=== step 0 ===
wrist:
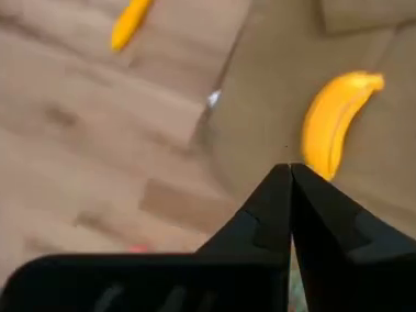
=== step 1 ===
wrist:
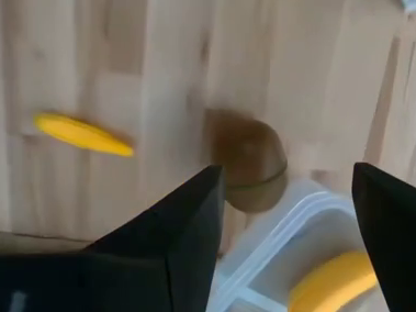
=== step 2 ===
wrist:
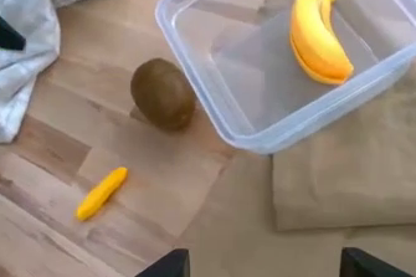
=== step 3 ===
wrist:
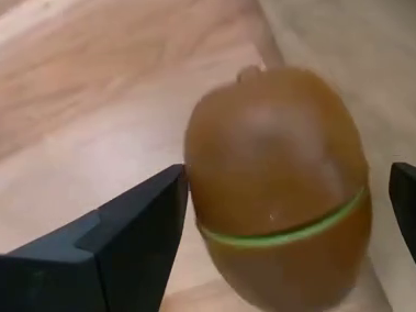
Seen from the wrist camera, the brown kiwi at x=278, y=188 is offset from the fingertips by 6 millimeters to the left.
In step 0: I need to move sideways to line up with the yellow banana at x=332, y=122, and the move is 49 millimeters to the right.
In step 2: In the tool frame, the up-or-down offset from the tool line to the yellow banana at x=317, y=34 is 64 millimeters up.
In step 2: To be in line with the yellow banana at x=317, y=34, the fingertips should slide 59 millimeters to the right.
